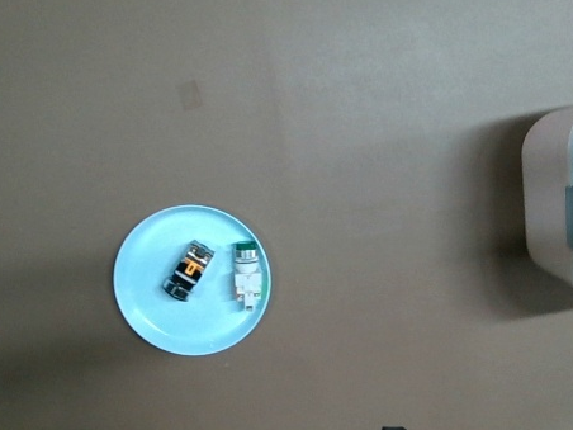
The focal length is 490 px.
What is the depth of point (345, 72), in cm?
56.7
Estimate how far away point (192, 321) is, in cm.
61.2
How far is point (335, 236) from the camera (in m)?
0.604
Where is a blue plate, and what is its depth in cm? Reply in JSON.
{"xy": [150, 306], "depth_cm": 60.3}
